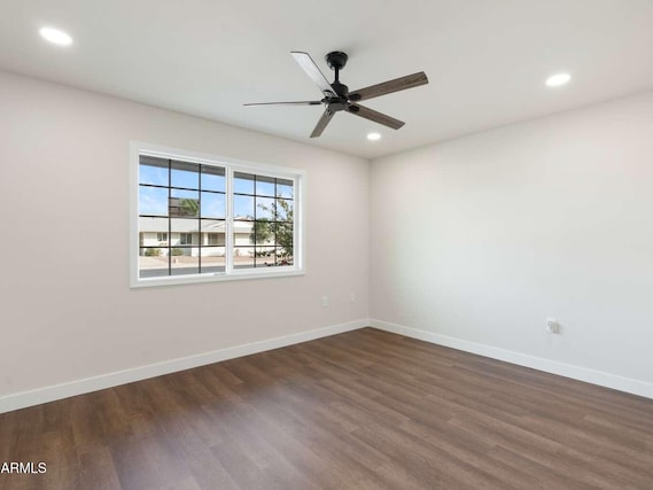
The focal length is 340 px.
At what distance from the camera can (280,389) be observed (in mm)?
3040

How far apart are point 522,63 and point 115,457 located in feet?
12.5

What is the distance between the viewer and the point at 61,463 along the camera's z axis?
204 centimetres

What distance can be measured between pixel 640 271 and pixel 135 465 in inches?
162

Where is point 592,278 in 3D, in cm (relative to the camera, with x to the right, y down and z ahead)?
(252, 31, 315)

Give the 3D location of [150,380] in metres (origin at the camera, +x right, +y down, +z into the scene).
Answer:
(-1.67, 1.29, 3.24)

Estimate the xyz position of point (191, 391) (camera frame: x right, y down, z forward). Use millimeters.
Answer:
(-1190, 1294, 2994)

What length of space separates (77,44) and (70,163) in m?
1.04

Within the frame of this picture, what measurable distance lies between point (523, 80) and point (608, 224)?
1545 millimetres

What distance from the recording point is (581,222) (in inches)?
126

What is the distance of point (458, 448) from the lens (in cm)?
216

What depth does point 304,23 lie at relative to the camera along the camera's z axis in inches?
80.9

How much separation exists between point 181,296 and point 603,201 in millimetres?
4182

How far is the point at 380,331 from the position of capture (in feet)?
16.5

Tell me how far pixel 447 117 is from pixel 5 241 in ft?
13.3

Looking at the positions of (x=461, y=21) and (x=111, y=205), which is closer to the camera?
(x=461, y=21)

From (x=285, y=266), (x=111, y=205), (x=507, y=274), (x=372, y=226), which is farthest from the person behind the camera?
(x=372, y=226)

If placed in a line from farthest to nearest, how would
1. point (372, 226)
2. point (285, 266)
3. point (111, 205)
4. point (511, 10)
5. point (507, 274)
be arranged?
1. point (372, 226)
2. point (285, 266)
3. point (507, 274)
4. point (111, 205)
5. point (511, 10)

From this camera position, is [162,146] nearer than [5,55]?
No

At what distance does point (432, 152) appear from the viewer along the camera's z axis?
447 cm

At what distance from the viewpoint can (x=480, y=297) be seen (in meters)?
3.97

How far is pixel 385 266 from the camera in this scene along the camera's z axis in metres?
5.10

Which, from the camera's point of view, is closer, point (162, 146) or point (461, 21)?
point (461, 21)
